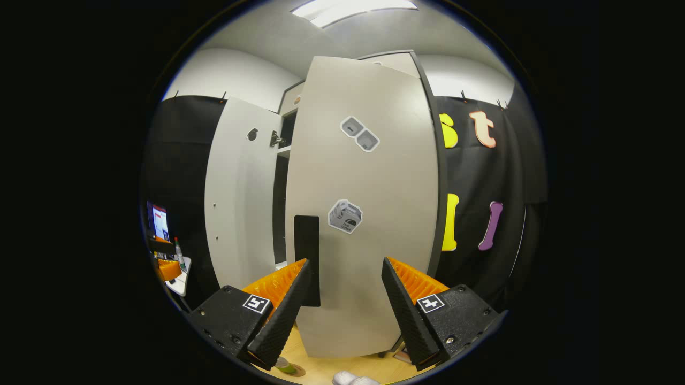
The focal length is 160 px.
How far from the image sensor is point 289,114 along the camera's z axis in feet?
1.709

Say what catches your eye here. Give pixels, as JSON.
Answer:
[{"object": "handle", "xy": [307, 235]}, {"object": "coaster", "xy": [298, 370]}]

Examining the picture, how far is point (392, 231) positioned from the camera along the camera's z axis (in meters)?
0.289

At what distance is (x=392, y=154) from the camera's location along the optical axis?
28.5 cm

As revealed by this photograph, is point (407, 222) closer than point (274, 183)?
Yes

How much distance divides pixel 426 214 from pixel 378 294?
8.66 inches

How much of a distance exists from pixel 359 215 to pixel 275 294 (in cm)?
23.4

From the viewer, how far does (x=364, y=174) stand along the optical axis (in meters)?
0.298

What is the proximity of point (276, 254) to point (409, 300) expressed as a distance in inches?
23.89

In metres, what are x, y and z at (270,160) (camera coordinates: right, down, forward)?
(-0.262, -0.183, 0.523)

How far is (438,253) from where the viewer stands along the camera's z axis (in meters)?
0.272

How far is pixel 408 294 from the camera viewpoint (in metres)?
0.084

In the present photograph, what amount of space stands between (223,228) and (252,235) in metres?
0.121

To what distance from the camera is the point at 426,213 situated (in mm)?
273

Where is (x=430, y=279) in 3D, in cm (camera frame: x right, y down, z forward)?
(6.7, 6.5, 9.7)

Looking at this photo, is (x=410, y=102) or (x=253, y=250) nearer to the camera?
(x=410, y=102)

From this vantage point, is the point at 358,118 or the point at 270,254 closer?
the point at 358,118

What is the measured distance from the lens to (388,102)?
279mm
